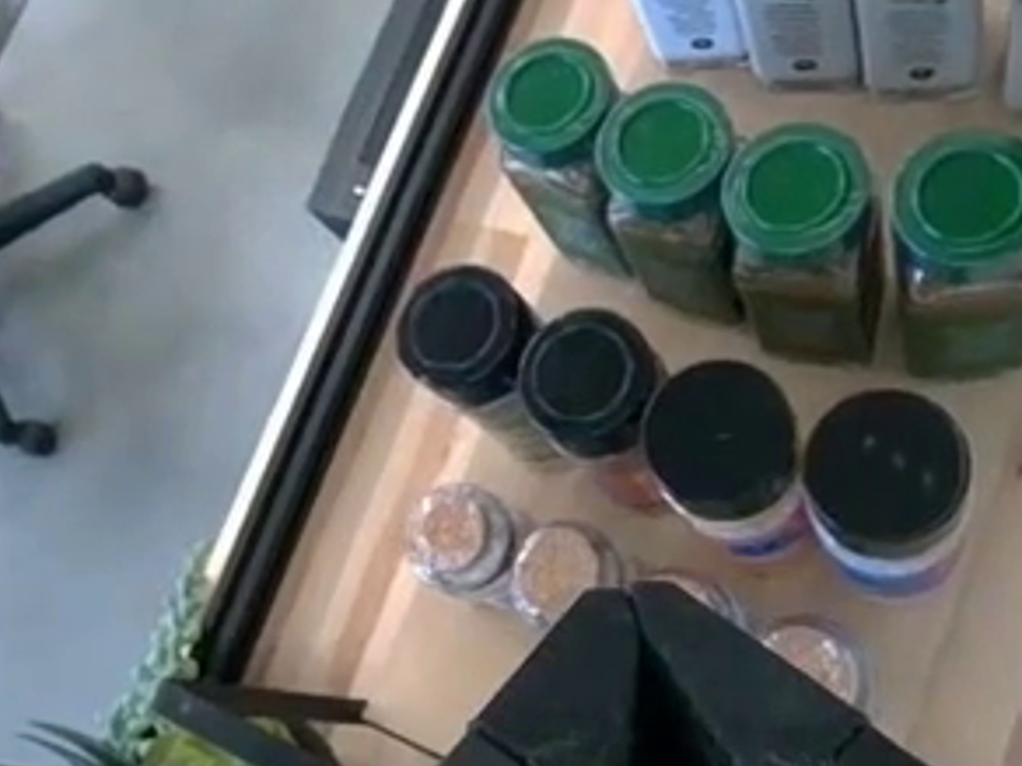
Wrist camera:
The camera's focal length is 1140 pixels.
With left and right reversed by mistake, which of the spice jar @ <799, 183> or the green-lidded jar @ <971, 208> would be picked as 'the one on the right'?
the spice jar
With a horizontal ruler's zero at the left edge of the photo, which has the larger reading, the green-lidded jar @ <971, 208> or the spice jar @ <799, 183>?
the green-lidded jar
